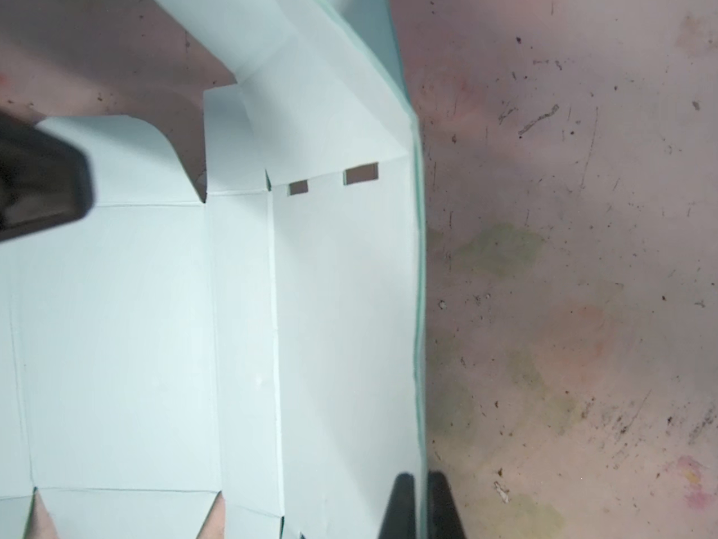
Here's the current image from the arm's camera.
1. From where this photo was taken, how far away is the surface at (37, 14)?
0.253 m
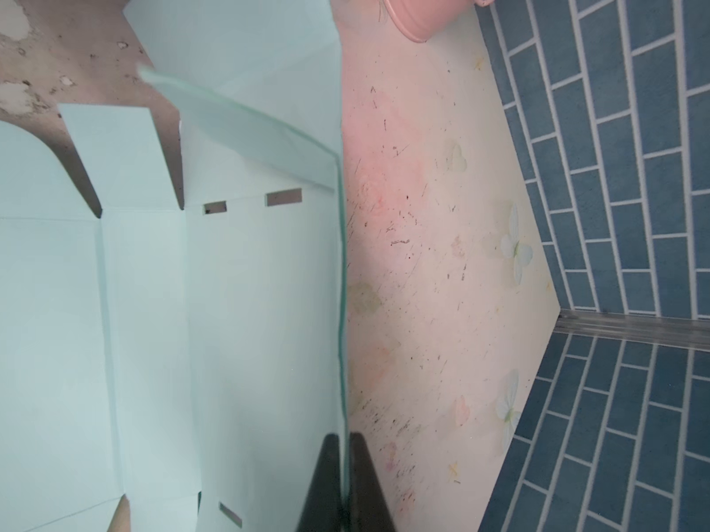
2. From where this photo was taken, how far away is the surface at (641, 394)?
0.506 m
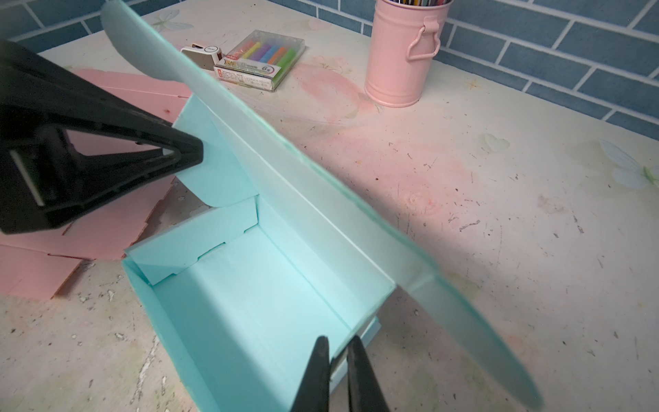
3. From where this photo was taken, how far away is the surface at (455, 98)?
0.377 m
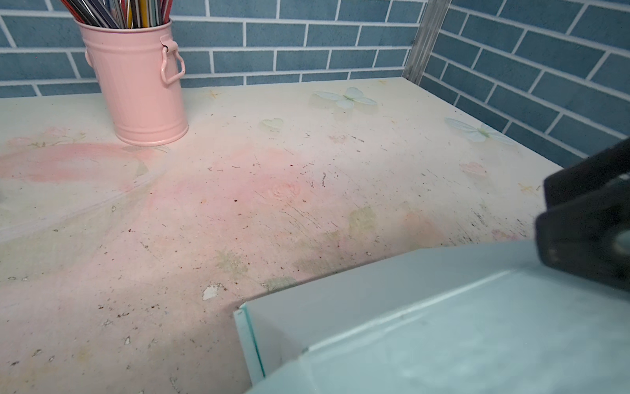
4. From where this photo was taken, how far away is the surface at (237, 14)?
0.493 m
